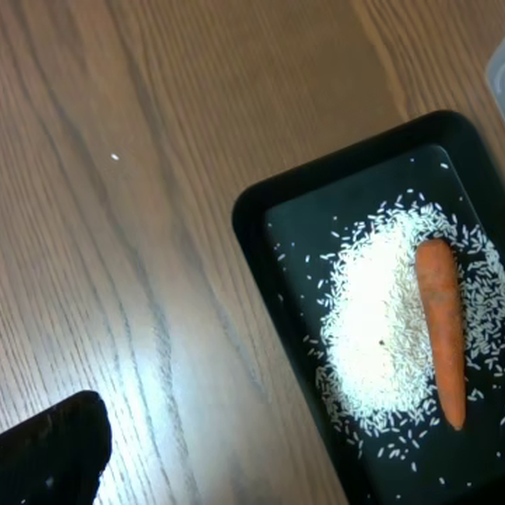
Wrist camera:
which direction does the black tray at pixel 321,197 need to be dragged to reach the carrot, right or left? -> Right
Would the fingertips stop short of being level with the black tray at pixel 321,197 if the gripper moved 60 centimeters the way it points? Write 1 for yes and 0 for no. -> 0
